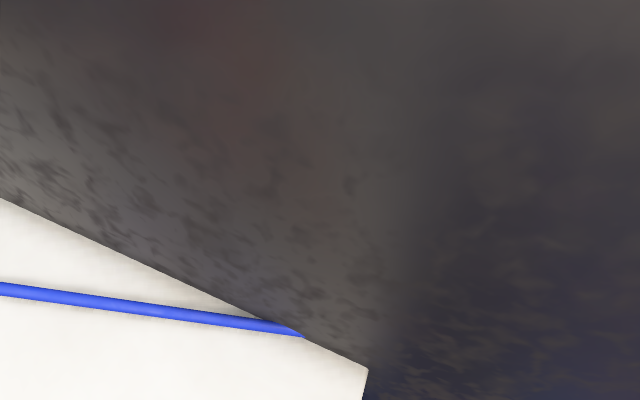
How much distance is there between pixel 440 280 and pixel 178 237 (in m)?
0.281

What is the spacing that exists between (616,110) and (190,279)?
0.460m

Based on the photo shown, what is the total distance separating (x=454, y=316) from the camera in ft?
1.026

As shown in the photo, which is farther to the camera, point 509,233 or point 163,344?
point 163,344

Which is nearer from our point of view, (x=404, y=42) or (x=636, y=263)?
(x=404, y=42)

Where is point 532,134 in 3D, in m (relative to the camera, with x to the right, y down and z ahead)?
(0.109, -0.033, 0.177)

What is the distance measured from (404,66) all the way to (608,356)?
0.945ft

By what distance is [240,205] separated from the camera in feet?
1.010

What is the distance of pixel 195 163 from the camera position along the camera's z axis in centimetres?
28.9

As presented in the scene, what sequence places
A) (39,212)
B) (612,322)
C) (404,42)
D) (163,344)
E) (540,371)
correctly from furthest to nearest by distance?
(39,212), (163,344), (540,371), (612,322), (404,42)

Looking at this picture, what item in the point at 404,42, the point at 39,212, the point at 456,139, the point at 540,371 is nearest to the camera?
the point at 404,42

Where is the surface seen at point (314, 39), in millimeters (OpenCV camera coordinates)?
(-3, -84, 182)

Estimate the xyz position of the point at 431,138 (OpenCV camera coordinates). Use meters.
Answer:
(0.064, -0.035, 0.198)

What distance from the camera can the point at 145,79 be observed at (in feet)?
0.796

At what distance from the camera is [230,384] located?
16.44 inches

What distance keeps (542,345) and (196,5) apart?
1.193 ft

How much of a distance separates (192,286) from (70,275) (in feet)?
0.505

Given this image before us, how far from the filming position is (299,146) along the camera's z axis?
23.6 cm

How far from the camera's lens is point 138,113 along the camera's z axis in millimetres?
270

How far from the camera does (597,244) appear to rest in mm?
209

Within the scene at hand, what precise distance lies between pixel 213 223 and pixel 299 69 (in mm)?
201

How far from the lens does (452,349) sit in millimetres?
354
